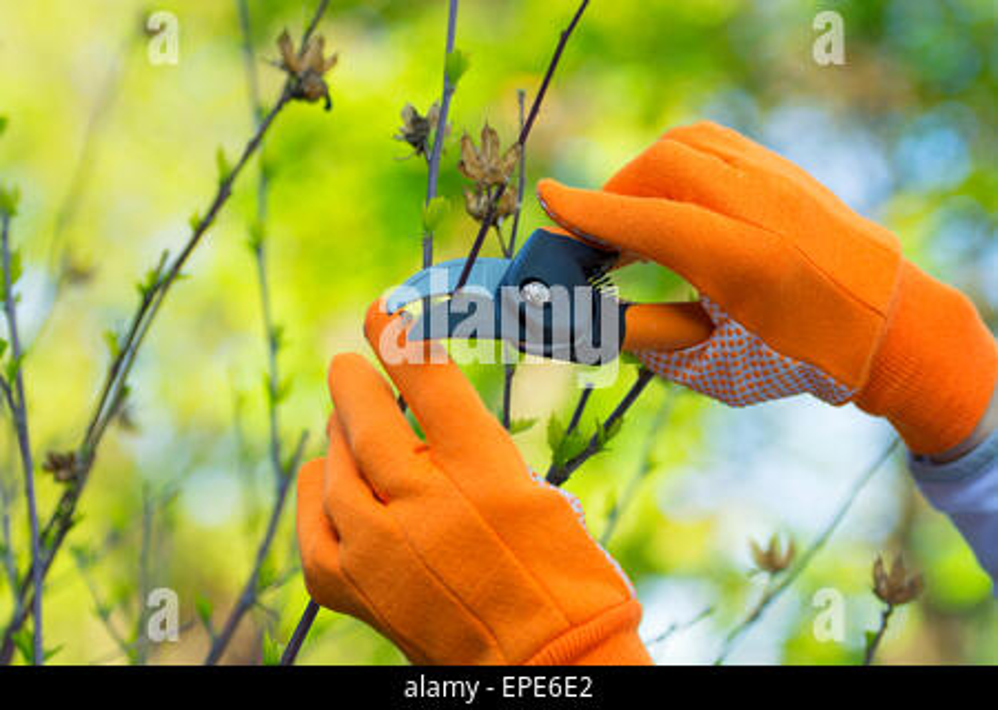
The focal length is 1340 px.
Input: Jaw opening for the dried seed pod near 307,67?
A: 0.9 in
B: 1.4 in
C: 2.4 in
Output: A
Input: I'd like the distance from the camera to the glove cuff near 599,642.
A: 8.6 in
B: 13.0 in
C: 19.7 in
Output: C
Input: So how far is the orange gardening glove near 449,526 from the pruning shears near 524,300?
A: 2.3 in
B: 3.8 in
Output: B
